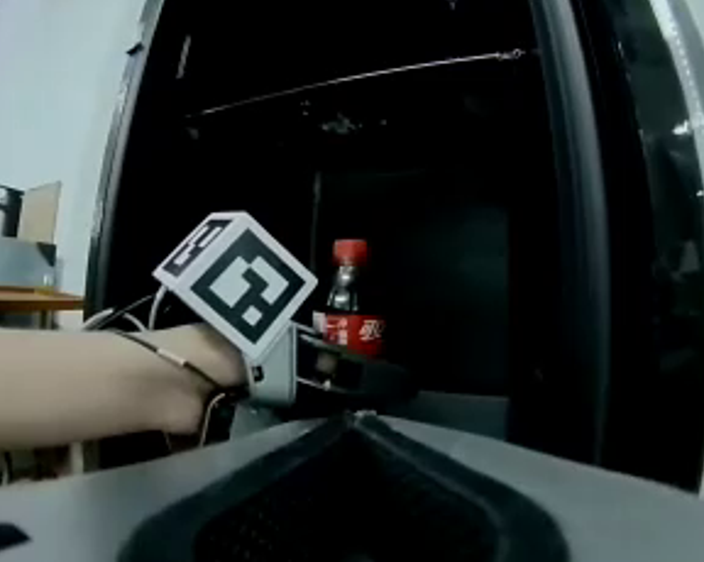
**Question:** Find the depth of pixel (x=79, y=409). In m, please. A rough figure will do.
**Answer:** 0.17 m

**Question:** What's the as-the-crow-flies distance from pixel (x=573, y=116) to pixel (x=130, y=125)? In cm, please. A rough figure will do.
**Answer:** 32 cm

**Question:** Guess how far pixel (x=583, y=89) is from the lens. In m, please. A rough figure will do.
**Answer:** 0.10 m

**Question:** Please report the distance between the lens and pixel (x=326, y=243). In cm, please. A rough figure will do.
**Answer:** 54 cm

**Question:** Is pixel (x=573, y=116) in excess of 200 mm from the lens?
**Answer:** no

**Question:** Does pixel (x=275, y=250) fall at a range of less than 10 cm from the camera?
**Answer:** no

